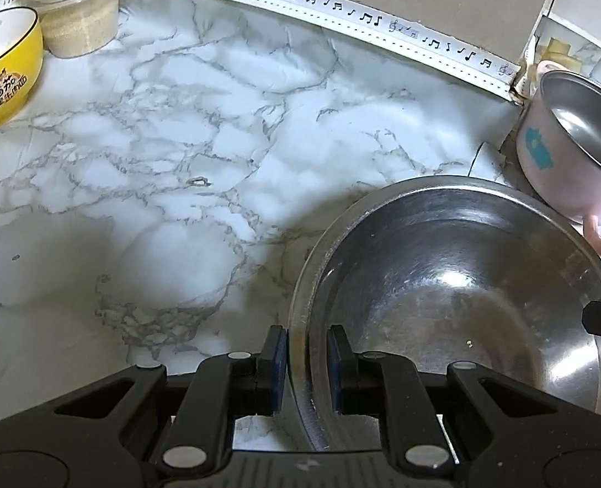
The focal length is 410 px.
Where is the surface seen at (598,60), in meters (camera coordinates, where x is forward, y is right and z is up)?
(0.381, 0.374, 0.229)

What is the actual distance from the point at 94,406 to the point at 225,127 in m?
0.25

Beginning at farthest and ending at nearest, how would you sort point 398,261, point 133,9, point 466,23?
point 133,9, point 466,23, point 398,261

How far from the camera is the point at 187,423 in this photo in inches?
2.76

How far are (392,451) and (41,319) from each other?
0.23 metres

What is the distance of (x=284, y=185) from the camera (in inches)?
10.79

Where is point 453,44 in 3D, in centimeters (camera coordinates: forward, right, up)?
(27.1, 11.6, 15.1)

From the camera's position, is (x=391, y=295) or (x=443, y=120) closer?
(x=391, y=295)

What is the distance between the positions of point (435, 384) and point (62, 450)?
0.280 ft

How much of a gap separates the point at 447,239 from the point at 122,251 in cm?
19.1

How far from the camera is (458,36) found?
0.27 m

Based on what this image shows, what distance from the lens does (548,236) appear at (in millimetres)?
203

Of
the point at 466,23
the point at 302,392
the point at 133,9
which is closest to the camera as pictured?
the point at 302,392

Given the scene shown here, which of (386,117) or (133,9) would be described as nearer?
(386,117)

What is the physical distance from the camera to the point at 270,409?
0.10 metres

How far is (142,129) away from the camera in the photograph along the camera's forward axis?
0.961 ft

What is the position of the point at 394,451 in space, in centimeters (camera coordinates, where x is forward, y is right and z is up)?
(6.1, 1.5, -3.5)

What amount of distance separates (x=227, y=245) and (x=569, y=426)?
8.32 inches

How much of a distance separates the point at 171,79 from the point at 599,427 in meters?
0.36

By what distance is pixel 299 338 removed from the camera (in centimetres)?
15.7

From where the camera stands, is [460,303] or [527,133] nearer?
[460,303]

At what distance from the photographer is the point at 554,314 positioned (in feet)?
0.66

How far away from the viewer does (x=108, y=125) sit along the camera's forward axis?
294 millimetres
